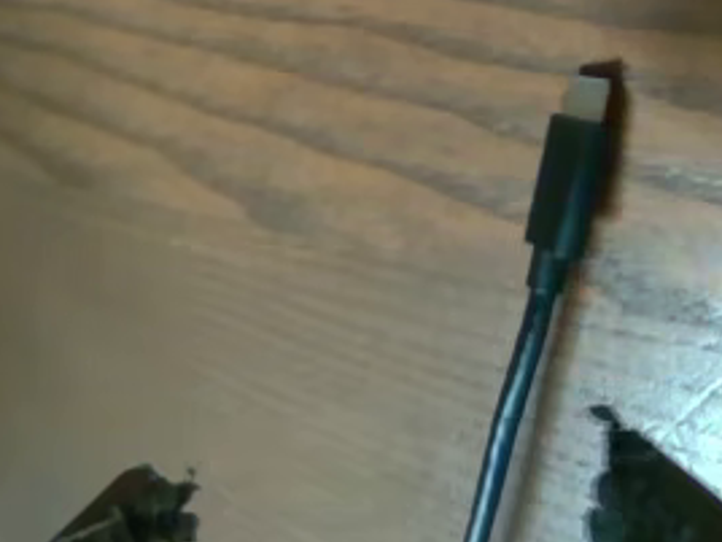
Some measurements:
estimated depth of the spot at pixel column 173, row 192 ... 9 in
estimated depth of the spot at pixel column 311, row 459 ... 8 in
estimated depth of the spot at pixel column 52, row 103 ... 10 in
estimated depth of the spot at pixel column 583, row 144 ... 6 in
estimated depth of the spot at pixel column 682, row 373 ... 6 in
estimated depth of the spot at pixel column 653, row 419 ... 6 in
